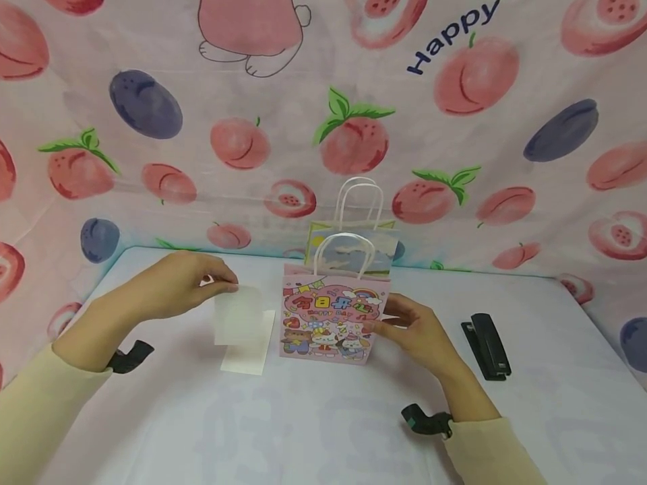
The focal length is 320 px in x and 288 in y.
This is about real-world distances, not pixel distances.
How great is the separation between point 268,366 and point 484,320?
392mm

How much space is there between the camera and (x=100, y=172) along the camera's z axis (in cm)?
55.9

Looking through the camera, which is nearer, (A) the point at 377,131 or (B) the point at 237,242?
(A) the point at 377,131

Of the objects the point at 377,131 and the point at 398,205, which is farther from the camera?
the point at 398,205

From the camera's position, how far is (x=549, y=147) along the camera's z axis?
1.714 ft

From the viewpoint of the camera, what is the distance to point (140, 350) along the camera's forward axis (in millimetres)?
391

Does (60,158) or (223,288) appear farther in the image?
(60,158)

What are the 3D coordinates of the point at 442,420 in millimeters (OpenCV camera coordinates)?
(153, 255, 429)

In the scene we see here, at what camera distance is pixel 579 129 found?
50.2cm

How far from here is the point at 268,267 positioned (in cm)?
66.2

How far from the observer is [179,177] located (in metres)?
0.559

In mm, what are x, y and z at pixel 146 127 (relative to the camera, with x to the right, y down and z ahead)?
(-272, -196, 481)

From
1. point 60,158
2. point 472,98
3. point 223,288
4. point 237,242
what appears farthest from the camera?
point 237,242

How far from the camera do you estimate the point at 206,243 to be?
706 millimetres

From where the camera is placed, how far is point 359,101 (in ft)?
1.508

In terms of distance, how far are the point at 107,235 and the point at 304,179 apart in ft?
1.472

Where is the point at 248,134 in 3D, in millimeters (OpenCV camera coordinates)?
(-117, -185, 495)

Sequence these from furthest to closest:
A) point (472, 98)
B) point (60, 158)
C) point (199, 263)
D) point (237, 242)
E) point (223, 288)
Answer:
point (237, 242)
point (60, 158)
point (472, 98)
point (223, 288)
point (199, 263)

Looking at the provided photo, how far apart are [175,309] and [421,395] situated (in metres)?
0.403

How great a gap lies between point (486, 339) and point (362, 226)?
0.305m

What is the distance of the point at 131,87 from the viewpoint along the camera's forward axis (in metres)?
0.433

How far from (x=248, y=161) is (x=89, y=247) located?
384 mm

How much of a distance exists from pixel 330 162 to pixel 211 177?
209 millimetres
